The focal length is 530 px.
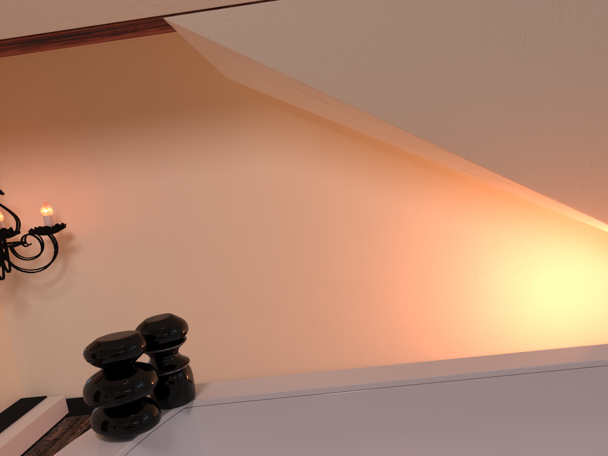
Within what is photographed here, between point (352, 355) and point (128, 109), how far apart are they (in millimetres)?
1713

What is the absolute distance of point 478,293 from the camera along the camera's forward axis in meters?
2.70

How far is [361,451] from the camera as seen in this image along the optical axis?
123cm

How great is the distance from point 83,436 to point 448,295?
2.01 metres

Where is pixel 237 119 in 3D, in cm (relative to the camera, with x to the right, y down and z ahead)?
(-33, -65, 263)

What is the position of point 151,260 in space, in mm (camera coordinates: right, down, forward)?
(-802, 62, 2758)

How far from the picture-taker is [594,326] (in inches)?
106

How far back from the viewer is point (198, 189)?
269 centimetres

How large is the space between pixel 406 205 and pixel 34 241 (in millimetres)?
1949

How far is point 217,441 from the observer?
1.24m

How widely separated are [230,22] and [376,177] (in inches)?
56.9

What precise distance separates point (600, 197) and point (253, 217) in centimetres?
156

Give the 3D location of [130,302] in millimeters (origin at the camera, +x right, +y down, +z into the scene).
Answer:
(-926, 285, 2804)

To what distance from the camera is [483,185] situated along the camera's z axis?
8.56 ft

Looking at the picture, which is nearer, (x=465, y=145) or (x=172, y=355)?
(x=172, y=355)

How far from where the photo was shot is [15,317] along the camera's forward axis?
9.36 ft

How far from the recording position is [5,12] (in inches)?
48.7

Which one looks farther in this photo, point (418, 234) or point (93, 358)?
point (418, 234)

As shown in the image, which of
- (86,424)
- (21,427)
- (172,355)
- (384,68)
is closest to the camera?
(172,355)

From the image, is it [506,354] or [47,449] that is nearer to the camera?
[506,354]

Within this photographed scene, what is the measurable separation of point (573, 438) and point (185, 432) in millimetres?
885

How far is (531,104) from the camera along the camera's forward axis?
4.89ft

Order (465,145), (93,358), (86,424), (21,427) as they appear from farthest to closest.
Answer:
(86,424) > (21,427) > (465,145) > (93,358)
